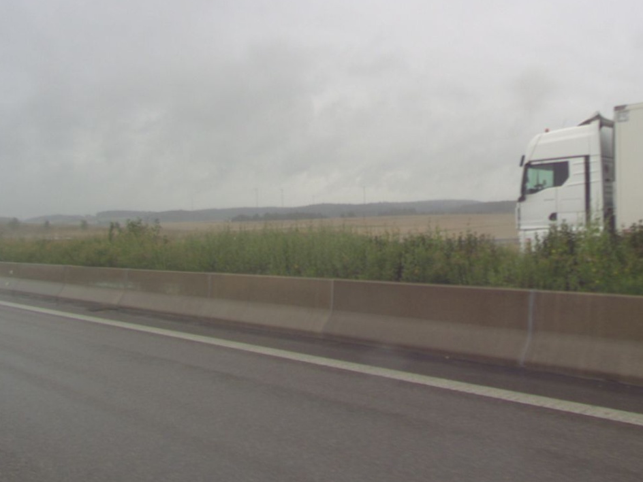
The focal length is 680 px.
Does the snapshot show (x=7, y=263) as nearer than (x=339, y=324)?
No

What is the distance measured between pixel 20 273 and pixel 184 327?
1019 cm

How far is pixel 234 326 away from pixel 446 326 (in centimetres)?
457

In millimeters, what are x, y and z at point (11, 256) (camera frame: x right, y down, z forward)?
(-9476, 471, 23316)

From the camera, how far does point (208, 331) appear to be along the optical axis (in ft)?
40.6

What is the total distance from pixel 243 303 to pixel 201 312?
1.27 m

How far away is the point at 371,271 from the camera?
10.2 m

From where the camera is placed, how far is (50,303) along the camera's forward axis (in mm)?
18344

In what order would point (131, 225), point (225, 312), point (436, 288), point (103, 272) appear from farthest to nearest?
point (131, 225) → point (103, 272) → point (225, 312) → point (436, 288)

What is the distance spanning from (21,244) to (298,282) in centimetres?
1810

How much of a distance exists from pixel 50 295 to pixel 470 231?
12912mm

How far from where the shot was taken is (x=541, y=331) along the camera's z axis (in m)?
7.10

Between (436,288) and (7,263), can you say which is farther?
(7,263)

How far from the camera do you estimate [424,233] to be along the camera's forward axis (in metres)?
9.89

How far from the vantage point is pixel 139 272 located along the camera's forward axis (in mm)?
15467

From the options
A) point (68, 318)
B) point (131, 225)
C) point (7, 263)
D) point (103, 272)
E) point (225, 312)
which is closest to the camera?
point (225, 312)

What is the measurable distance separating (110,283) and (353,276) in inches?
296

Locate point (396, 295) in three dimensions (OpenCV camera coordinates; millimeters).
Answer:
(1006, 702, 9011)

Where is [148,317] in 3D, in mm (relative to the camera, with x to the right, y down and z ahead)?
(-3312, 1454, 14191)

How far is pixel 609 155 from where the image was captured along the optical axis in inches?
565

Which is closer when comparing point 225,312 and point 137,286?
point 225,312

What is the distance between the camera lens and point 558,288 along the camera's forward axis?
24.2 feet

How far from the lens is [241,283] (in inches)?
469
